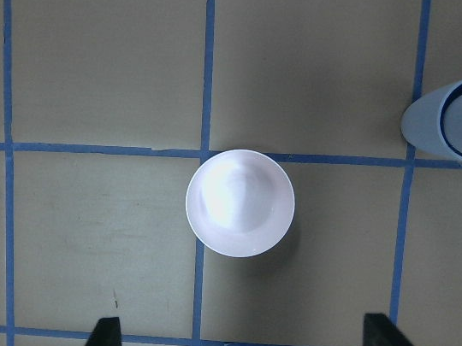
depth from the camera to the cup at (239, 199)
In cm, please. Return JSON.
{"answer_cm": 47.0}
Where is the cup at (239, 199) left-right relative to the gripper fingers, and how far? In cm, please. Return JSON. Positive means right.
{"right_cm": 2.4}
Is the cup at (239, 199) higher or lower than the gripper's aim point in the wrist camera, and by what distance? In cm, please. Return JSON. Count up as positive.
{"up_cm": 0.3}
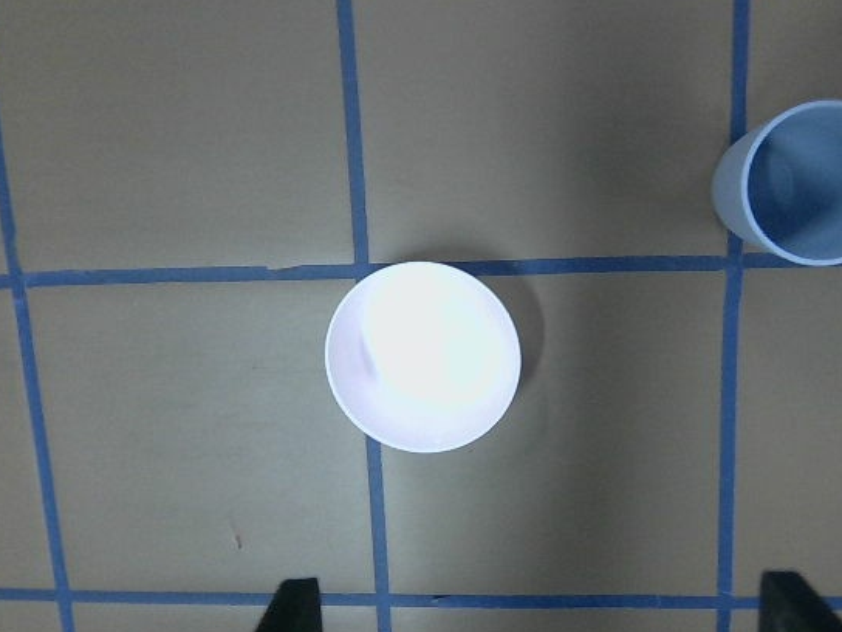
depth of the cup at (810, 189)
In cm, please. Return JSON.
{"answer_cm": 42.7}
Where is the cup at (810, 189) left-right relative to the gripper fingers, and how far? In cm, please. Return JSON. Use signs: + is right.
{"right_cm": 18.5}
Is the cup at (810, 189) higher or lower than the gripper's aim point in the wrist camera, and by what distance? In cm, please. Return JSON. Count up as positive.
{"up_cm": 11.4}
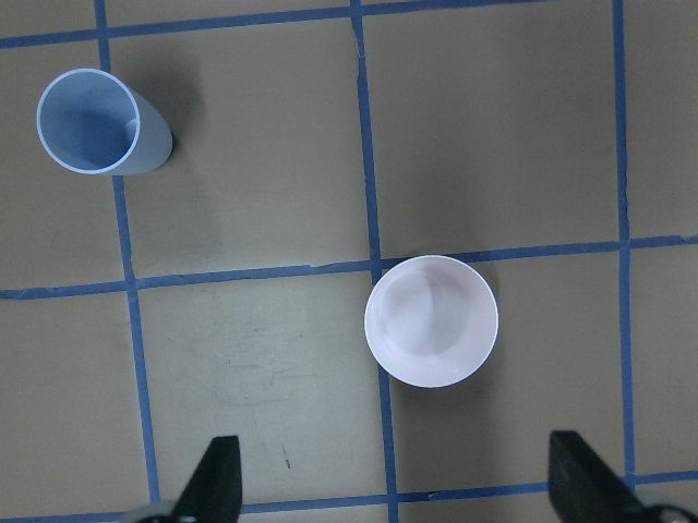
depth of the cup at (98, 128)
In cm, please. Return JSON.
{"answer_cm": 44.8}
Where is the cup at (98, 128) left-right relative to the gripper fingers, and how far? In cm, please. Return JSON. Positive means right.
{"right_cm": -23.8}
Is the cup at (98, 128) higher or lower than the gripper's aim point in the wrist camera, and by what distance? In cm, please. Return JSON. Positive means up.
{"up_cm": 14.7}
